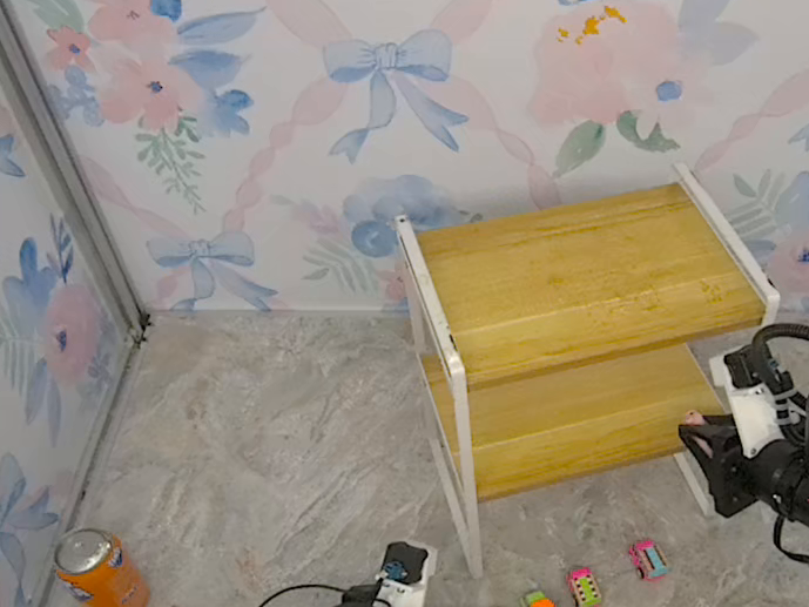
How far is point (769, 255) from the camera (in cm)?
118.1
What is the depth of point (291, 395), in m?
1.143
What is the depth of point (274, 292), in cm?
123.6
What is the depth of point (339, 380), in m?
1.158
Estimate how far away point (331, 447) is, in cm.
109.1
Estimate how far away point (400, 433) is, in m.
1.102
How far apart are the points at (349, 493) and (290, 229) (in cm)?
36.1
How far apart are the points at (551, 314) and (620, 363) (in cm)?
7.6
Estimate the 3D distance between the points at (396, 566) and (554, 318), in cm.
25.6
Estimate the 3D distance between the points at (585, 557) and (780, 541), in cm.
27.9
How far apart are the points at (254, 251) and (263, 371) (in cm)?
16.3
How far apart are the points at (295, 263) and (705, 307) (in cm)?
63.1
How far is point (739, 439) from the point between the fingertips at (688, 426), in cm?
10.6
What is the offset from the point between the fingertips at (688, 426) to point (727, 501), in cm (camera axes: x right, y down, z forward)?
1.5, 6.4, -8.8
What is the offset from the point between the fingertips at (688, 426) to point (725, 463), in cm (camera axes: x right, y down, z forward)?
0.8, 2.9, -10.9
